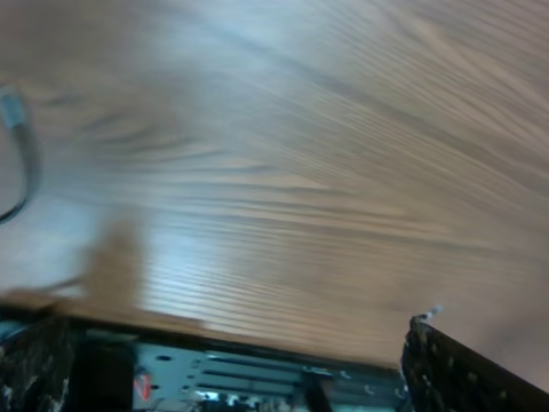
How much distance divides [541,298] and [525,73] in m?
0.327

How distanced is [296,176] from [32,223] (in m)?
0.237

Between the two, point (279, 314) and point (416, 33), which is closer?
point (416, 33)

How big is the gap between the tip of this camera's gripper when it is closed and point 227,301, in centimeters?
30.7

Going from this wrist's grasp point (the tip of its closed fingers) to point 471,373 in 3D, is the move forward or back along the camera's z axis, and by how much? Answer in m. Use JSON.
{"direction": "back", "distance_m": 0.022}

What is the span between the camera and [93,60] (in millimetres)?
265

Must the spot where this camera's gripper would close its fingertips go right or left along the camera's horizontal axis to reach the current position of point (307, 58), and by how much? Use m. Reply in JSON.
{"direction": "right", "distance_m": 0.036}

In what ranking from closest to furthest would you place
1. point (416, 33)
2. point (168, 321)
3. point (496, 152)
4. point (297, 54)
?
point (297, 54)
point (416, 33)
point (168, 321)
point (496, 152)

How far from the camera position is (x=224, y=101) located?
1.005 ft

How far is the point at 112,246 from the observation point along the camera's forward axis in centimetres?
32.9

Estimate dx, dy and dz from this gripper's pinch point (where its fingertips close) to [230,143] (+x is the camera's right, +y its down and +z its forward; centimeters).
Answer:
(-3.0, -8.8, 22.8)

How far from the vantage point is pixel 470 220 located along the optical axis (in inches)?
17.46

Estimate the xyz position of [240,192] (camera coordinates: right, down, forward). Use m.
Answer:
(-0.032, -0.012, 0.345)

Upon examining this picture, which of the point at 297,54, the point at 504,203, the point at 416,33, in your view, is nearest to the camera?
the point at 297,54

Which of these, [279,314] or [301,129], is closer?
[301,129]

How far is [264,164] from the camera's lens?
1.117 feet

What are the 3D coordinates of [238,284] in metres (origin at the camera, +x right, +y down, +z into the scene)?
(-0.038, 0.082, 0.387)

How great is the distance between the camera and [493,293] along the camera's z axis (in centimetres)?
51.1

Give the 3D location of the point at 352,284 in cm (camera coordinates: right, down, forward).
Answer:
(8.8, 8.9, 43.3)

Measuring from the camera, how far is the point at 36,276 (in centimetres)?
31.9

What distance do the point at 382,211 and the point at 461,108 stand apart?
0.125 metres

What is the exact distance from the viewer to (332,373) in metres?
0.459

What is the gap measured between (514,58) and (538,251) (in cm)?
25.8

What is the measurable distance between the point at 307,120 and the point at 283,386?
0.307 metres

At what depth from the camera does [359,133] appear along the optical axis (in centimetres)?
35.6

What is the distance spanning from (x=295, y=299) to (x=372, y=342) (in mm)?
139

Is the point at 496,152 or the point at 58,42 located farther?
the point at 496,152
